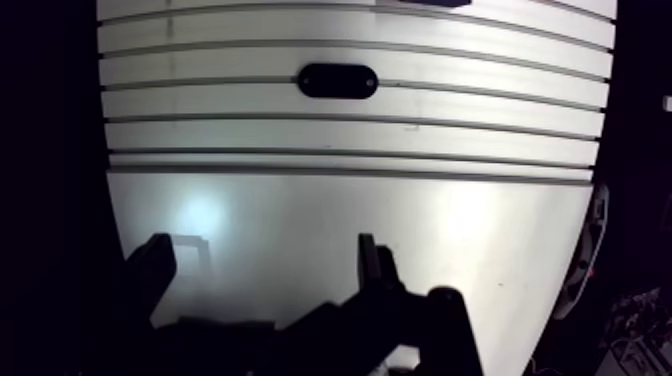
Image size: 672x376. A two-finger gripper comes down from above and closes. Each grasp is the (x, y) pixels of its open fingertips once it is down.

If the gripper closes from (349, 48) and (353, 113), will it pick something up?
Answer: Yes

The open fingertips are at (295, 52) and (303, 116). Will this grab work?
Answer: No

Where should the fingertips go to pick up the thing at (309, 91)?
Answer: [[337, 57], [337, 106]]

